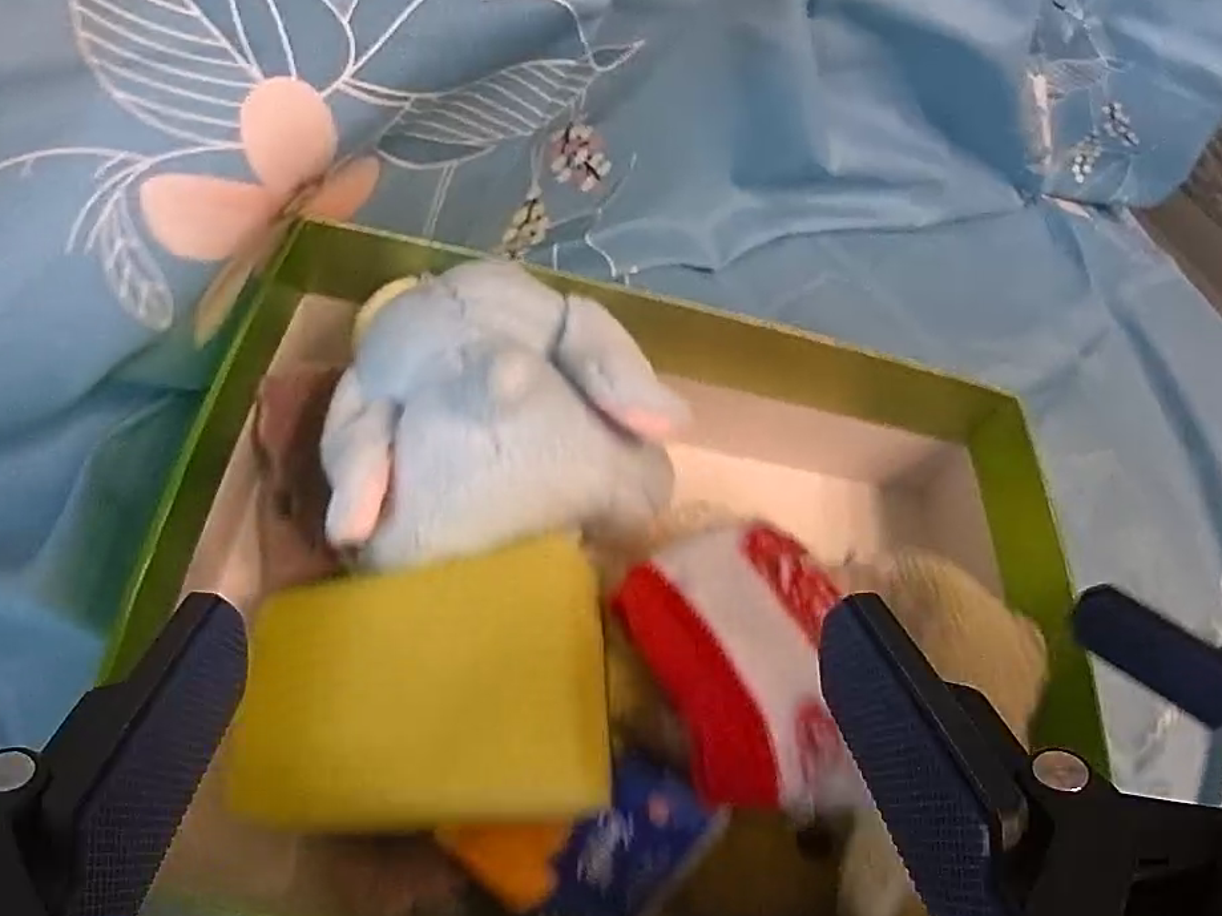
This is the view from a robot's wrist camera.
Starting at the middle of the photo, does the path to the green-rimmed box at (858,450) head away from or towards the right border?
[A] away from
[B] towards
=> B
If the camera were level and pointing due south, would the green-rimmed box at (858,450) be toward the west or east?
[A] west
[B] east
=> A
